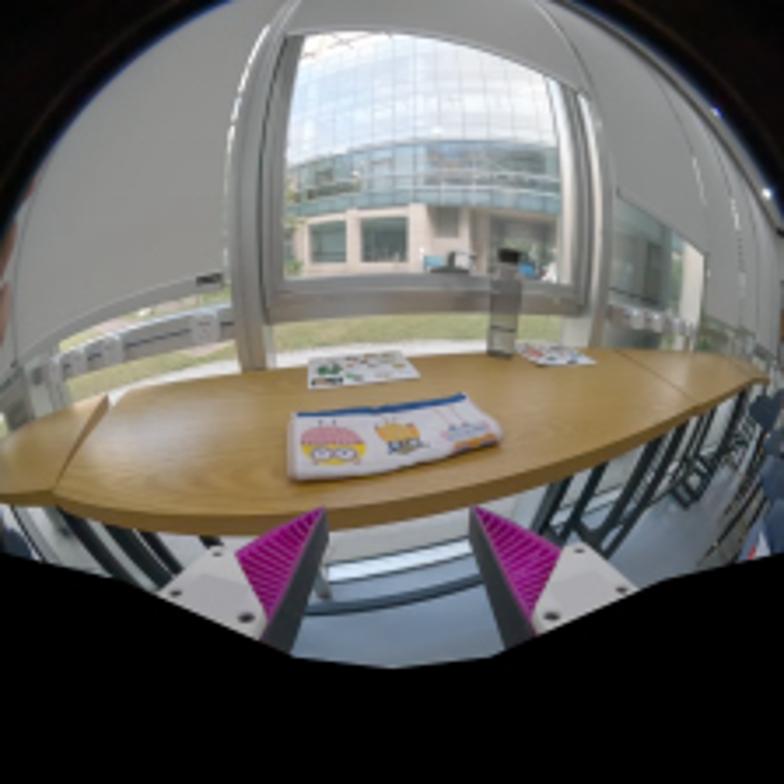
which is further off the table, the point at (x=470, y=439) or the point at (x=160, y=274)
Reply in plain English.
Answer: It's the point at (x=160, y=274).
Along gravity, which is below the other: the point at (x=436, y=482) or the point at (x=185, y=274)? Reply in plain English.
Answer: It's the point at (x=436, y=482).
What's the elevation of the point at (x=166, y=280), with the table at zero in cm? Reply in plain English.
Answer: Its height is 23.3 centimetres.
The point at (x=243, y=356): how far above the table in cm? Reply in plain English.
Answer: Its height is 3.2 centimetres.
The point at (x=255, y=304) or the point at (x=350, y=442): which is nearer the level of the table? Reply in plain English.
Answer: The point at (x=350, y=442) is lower.
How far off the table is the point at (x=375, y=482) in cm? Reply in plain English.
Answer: It's 0.0 centimetres up.
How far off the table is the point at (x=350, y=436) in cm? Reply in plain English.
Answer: It's 1.9 centimetres up.
